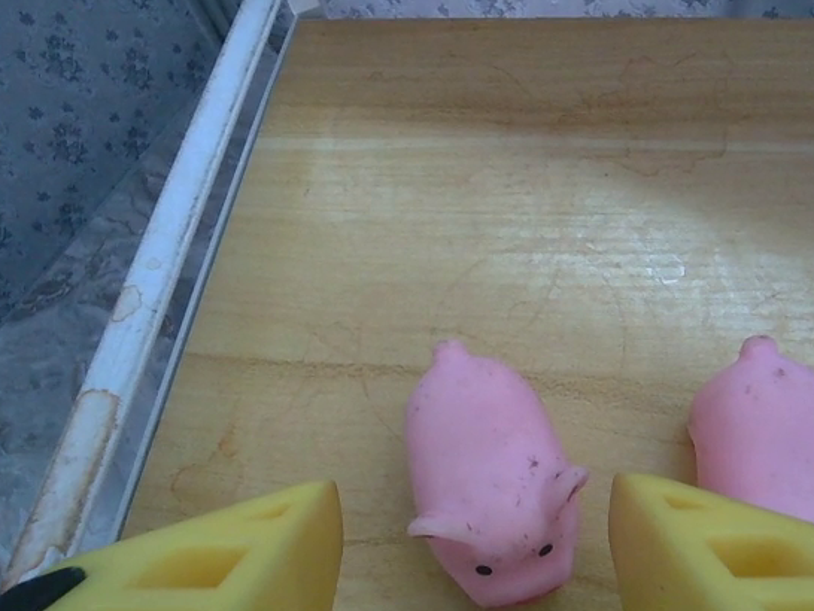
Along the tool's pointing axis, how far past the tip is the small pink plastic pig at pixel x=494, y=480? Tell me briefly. Looks like 0.8 cm.
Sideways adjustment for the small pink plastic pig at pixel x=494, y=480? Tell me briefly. About 0.3 cm to the right.
